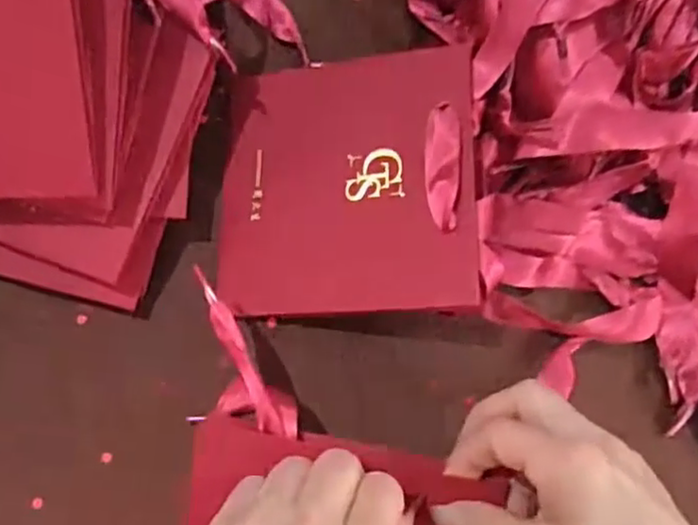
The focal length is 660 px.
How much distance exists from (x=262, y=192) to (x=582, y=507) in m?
0.218

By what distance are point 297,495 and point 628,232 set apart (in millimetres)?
227

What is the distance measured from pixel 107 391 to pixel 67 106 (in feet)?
0.471

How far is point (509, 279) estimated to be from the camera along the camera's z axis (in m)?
0.352

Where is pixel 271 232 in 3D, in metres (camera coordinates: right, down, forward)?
(-0.042, -0.016, 0.353)

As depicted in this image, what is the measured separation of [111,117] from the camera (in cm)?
30.8

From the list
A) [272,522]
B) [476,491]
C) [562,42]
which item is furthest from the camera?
[562,42]

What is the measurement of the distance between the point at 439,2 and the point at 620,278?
7.63 inches

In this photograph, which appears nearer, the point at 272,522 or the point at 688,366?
the point at 272,522

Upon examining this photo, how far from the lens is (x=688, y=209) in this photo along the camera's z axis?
324mm

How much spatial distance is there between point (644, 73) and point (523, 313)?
0.470ft

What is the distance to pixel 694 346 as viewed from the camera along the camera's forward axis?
1.144ft

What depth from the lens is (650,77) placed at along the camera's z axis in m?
0.353

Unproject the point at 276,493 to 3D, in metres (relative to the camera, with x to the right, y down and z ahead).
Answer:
(-0.027, 0.086, 0.247)

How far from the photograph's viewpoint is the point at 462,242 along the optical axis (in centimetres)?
31.5

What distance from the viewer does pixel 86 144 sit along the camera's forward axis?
301 mm

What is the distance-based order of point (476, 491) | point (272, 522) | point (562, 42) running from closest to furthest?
point (272, 522) → point (476, 491) → point (562, 42)

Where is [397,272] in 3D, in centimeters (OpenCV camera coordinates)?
(2.4, 0.5, 32.6)

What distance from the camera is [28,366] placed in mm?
340

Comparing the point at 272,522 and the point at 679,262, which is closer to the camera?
the point at 272,522

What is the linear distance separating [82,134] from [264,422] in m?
0.153

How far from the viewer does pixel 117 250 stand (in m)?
0.326
